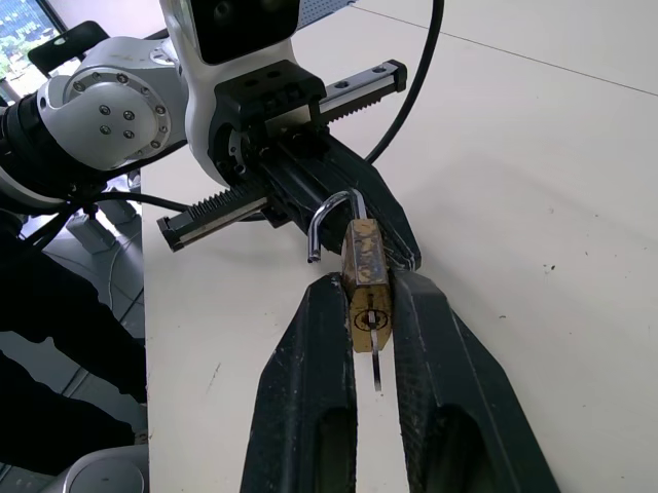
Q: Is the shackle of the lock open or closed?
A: The shackle of the lock is open.
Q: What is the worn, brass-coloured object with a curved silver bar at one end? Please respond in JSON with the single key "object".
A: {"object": "padlock"}
Q: Is the surface at 299,349 at a shallower depth than the surface at 455,288? Return a boolean.
A: true
Q: Work out how far the padlock at 367,282 is from the camera's viewpoint. In inches, please. Just the number.
A: 3.5
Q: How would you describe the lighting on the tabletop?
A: The tabletop is brightly and fairly evenly lit, with only soft shadows.
